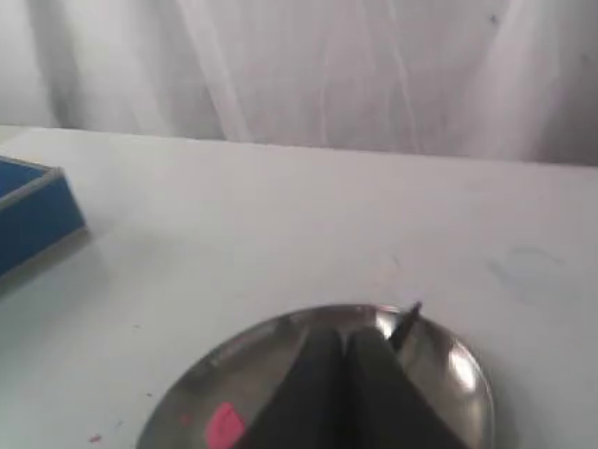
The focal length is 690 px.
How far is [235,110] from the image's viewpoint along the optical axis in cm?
100.6

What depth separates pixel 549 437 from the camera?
0.447m

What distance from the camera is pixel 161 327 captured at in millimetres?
656

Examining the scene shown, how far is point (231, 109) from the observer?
100.8 centimetres

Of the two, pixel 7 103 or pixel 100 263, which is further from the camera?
pixel 7 103

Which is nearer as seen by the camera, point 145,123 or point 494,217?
point 494,217

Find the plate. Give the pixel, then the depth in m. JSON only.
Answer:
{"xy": [465, 383], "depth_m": 0.492}

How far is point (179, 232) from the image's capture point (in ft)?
2.632

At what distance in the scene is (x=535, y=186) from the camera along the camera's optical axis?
2.314ft

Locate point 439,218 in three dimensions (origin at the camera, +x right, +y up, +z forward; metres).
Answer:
(0.143, 0.006, 0.697)

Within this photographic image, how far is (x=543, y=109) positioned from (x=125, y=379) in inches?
20.10

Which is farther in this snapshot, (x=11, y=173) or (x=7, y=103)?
(x=7, y=103)

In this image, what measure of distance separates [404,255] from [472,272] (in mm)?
72

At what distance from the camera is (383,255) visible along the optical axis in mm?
666

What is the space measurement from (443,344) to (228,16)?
56.2cm

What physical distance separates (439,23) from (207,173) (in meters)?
0.358

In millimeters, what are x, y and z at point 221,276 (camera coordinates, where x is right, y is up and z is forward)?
(-77, -52, 704)

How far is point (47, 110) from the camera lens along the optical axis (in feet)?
4.051
